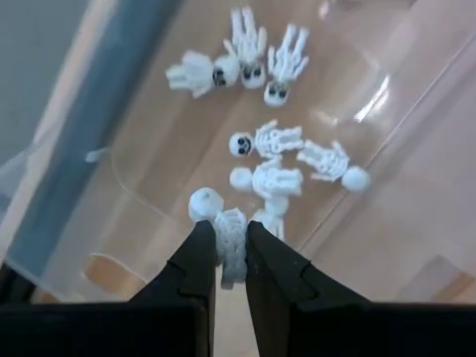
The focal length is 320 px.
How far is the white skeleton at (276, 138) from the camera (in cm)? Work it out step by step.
Real size ≈ 3.4 cm
Edges: (230, 138), (301, 138)
Size in pixels = 301 − 230 = 71 px
Distance from the camera = focal length × real size ÷ size in pixels = 320 × 3.4 ÷ 71 = 15.3 cm
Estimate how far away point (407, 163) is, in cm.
15.8
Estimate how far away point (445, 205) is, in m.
0.159
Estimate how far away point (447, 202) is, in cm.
15.8
